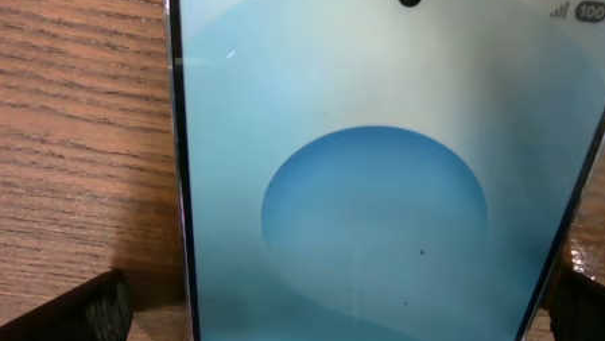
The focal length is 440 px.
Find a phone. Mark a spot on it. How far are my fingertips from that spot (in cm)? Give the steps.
Where the fingertips would meet: pixel (341, 294), depth ≈ 9.5 cm
Phone: pixel (400, 80), depth ≈ 7.0 cm
Ahead = object depth - fingertip depth = 7.0 - 9.5 = -2.5 cm
Right of the fingertips ≈ 1.0 cm
Down from the fingertips ≈ -4.3 cm
Straight-line distance = sqrt(ahead^2 + right^2 + down^2) = sqrt((-2.5)^2 + 1.0^2 + (-4.3)^2) = 5.1 cm
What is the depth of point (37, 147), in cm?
8.2
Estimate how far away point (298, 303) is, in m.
0.089
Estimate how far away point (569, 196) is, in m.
0.082
